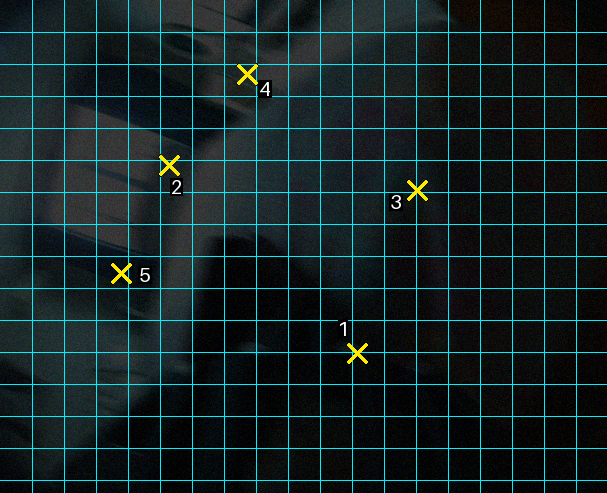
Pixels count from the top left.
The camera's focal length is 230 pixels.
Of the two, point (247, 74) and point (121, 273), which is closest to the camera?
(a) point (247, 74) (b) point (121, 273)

a

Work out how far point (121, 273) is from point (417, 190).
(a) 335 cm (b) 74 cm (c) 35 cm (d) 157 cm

a

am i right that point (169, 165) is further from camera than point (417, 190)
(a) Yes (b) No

a

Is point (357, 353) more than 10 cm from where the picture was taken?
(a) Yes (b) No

b

